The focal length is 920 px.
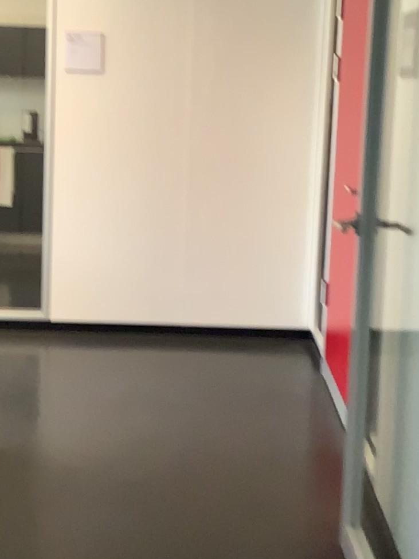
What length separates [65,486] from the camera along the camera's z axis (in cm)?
339

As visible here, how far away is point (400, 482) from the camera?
256 centimetres

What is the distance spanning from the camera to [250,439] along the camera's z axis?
153 inches

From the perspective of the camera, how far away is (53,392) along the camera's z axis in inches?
170

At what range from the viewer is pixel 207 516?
10.5ft

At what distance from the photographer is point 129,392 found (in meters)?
4.37

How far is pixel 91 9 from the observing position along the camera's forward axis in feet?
16.0
